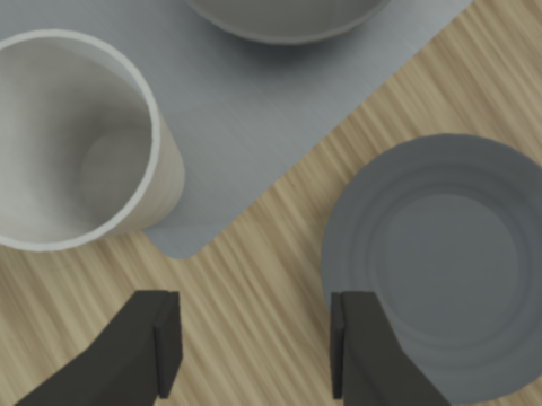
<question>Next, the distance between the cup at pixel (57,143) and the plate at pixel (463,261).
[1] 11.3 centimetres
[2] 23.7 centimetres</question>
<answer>2</answer>
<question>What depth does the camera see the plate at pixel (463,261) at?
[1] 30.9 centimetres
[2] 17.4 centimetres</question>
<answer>1</answer>
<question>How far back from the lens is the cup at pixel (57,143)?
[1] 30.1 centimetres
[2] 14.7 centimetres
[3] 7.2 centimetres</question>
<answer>1</answer>
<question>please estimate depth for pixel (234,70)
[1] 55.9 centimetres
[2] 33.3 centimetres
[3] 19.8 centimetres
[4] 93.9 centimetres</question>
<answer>2</answer>
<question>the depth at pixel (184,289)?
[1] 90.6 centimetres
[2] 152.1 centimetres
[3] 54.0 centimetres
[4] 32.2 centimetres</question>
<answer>4</answer>
